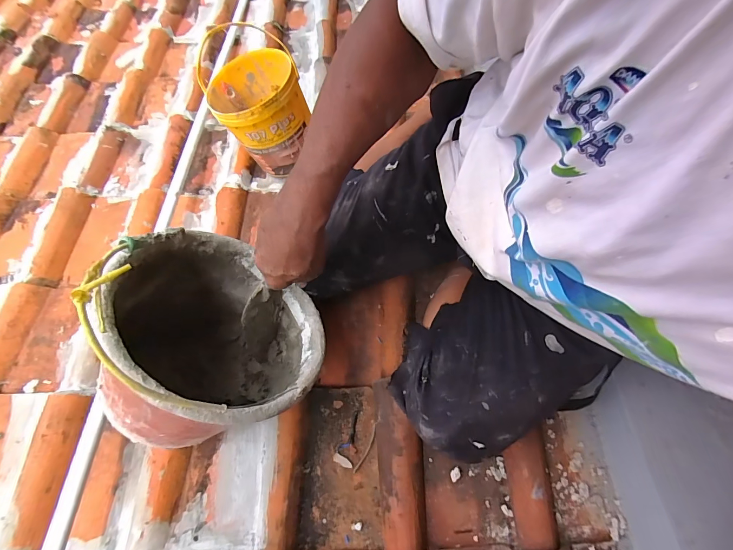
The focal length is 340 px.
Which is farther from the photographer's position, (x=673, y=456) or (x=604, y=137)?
(x=673, y=456)

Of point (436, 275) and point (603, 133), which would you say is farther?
point (436, 275)

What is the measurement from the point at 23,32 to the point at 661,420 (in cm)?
199.9

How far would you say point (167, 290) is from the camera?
51.3cm

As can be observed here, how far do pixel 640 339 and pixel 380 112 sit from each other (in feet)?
0.97

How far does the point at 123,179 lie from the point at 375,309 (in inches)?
27.48

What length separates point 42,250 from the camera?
0.68 metres

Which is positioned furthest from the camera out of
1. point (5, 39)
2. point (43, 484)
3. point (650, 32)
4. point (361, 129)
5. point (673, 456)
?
point (5, 39)

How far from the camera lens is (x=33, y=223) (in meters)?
0.76

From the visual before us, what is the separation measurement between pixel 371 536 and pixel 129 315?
0.47 meters

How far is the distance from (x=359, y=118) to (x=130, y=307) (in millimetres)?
424

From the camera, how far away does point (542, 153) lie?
21.9cm

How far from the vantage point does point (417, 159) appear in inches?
17.82

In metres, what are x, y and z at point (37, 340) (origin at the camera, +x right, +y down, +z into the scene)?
(-0.611, 0.121, 0.627)

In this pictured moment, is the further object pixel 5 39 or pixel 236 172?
pixel 5 39

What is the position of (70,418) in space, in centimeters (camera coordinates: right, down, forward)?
(-46.7, 22.7, 53.3)

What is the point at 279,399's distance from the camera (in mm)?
387

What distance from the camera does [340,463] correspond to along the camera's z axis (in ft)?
1.70

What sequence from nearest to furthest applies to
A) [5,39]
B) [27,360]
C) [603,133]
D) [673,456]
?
[603,133] → [673,456] → [27,360] → [5,39]

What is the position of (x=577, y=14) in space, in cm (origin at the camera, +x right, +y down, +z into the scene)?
(9.2, -11.3, 14.7)

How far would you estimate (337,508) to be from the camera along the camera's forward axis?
0.50 metres

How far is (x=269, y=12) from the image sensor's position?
113.4 cm

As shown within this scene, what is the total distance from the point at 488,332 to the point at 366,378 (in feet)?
0.81
